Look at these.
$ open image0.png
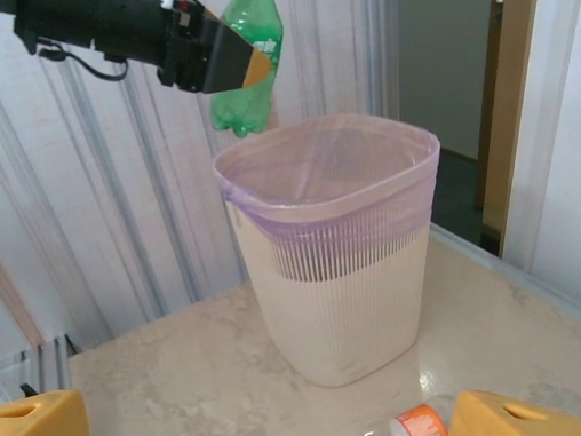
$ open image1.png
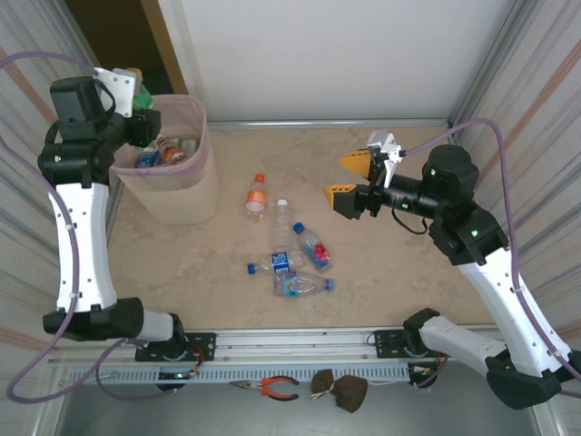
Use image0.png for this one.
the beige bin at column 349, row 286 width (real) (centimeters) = 25.0
